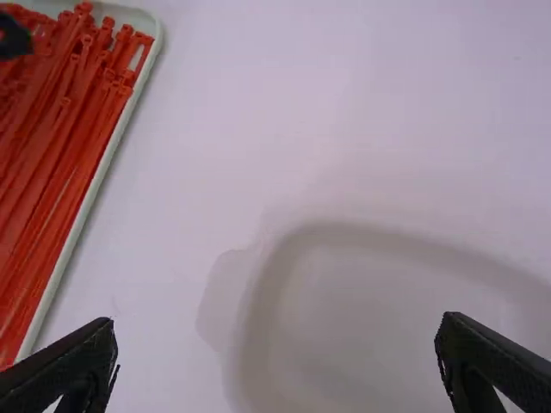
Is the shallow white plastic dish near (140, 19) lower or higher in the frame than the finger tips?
In the frame, the shallow white plastic dish near (140, 19) appears higher than the finger tips.
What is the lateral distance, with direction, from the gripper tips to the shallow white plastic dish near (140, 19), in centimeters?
Best guess: 13 centimeters to the left.
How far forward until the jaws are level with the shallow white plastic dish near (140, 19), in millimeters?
It's 287 millimeters.
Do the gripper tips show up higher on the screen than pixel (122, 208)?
No.
